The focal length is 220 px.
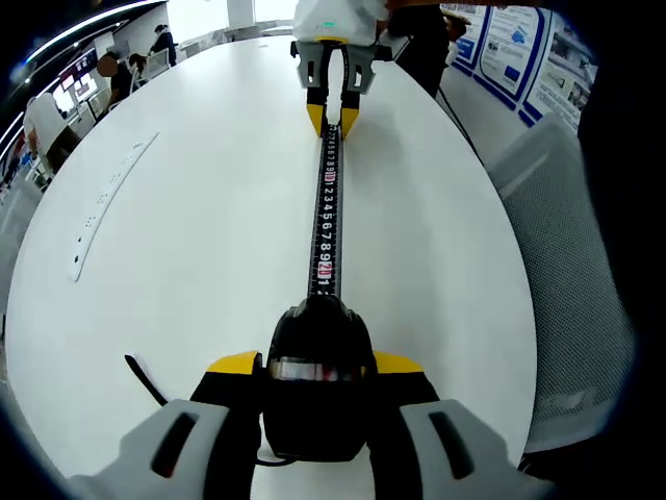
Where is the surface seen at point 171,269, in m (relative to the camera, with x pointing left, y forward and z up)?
(0.139, 0.162, -0.011)

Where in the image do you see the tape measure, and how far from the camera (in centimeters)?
(317,400), 6.6 centimeters

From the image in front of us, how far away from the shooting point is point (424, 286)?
0.571 ft

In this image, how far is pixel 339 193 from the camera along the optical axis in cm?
19.8

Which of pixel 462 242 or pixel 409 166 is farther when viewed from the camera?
pixel 409 166

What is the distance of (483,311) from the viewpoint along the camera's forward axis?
16.6cm

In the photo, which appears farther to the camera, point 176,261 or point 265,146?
point 265,146

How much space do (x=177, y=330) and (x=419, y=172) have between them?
307 mm

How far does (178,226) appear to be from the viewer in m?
0.183

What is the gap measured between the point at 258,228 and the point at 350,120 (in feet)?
0.549

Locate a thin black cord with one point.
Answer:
[145, 379]

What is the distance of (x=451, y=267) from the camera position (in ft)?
0.606

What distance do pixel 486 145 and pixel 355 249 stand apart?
0.327 m

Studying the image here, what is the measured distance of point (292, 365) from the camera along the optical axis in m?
0.072

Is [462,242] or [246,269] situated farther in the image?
[462,242]

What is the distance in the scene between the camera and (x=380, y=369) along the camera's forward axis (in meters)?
0.084

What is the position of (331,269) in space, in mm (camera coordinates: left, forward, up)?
(-4, 164, -9)

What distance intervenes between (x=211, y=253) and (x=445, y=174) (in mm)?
292

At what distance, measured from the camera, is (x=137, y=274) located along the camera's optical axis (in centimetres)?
15.6
